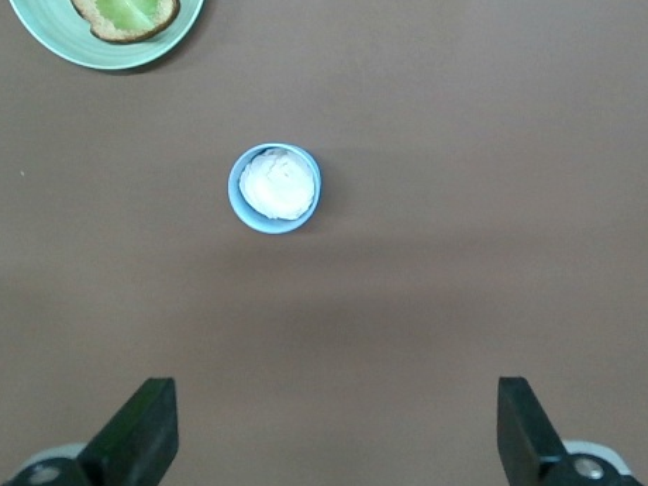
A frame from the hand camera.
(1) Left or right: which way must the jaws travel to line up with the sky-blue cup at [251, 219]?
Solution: Left.
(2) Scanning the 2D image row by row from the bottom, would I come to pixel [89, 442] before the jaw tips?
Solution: Yes.
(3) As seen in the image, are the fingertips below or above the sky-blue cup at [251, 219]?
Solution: Below.
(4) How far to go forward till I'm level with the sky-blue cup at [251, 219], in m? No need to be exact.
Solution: 0.36 meters.
